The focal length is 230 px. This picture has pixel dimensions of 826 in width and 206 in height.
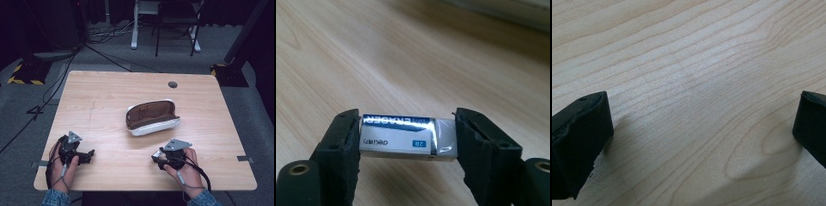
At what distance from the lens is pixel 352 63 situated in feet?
0.522

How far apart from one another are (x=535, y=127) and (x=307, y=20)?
0.587ft

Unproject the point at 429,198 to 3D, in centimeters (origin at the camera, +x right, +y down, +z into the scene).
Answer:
(0.8, 4.9, 11.8)

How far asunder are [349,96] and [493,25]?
0.123m

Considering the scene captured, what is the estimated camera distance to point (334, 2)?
191 millimetres

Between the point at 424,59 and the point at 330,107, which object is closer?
the point at 330,107

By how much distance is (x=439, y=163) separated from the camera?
12.8cm

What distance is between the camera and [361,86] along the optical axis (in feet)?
0.493

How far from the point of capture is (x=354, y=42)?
170mm

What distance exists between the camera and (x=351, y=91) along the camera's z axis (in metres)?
0.148

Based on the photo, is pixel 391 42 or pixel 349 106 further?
pixel 391 42

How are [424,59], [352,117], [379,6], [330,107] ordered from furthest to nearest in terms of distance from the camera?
[379,6]
[424,59]
[330,107]
[352,117]

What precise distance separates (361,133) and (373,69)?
0.242 ft

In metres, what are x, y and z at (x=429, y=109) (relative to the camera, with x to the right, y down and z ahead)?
(0.009, 0.004, 0.145)

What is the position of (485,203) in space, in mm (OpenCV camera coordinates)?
(23, 32, 76)

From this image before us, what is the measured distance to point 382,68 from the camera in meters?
0.159

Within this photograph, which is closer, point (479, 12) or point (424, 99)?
point (424, 99)

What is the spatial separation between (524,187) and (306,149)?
10.9cm

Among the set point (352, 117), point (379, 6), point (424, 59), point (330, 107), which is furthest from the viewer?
point (379, 6)

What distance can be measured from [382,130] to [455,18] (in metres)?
0.131

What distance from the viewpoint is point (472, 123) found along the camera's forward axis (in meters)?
0.088

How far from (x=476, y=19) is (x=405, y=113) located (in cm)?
10.1

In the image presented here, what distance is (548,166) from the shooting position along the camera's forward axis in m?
0.070
